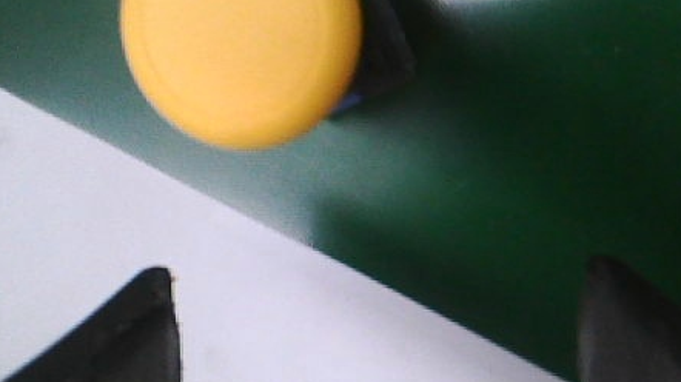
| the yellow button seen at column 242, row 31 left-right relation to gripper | left |
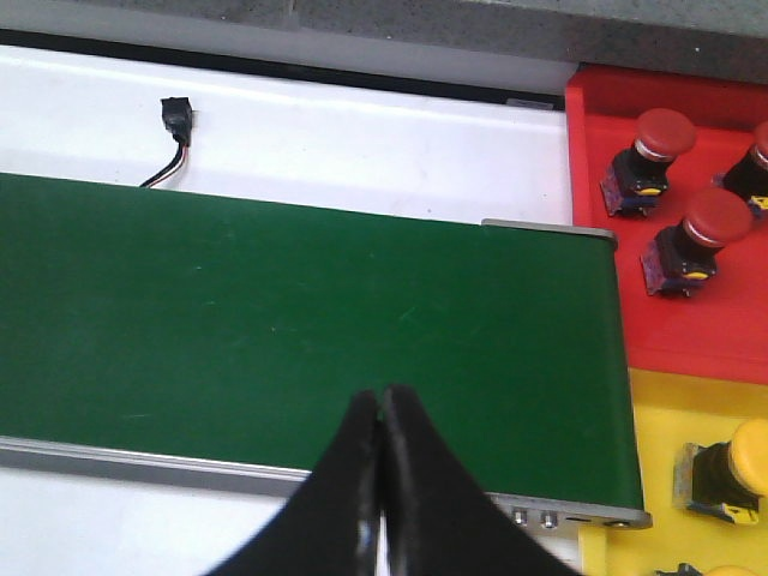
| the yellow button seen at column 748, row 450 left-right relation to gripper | right |
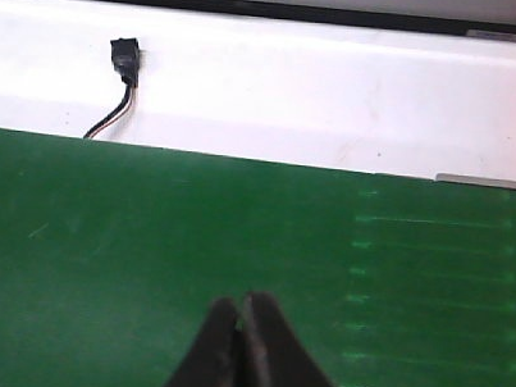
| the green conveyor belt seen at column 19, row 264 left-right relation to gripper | left |
